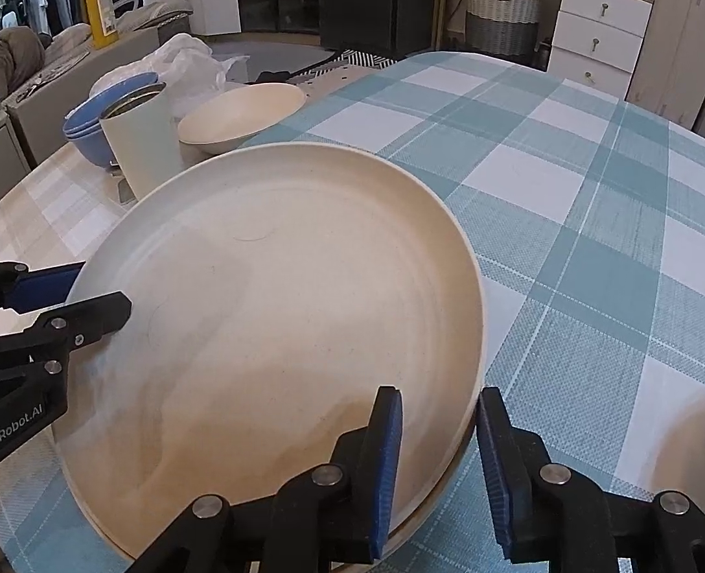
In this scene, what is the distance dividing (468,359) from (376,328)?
0.05 metres

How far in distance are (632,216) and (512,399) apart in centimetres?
19.4

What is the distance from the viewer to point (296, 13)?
2151mm

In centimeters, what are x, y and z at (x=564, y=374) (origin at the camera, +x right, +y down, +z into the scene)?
(10.3, 4.4, 17.2)

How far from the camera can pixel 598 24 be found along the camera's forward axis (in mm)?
1107

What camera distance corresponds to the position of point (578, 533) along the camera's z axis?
50 millimetres

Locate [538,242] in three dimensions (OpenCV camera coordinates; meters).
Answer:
(0.118, -0.030, 0.234)

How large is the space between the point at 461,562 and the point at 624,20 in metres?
1.76

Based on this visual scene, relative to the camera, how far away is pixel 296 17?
7.138ft

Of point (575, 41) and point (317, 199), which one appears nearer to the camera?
point (317, 199)

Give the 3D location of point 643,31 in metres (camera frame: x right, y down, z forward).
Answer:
(1.051, -1.033, 0.988)

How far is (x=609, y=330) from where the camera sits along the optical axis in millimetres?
184

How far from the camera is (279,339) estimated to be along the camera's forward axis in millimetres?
185

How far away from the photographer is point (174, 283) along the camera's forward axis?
0.20 m

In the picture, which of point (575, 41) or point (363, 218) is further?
point (575, 41)

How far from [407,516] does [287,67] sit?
7.557 feet

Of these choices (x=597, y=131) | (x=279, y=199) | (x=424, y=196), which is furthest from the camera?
(x=597, y=131)

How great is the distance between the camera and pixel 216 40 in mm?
2723

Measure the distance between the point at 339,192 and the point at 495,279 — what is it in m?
0.10

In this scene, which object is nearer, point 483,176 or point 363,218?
point 363,218

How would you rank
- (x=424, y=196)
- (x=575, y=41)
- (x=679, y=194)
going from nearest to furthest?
(x=424, y=196)
(x=679, y=194)
(x=575, y=41)

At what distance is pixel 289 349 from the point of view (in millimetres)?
181
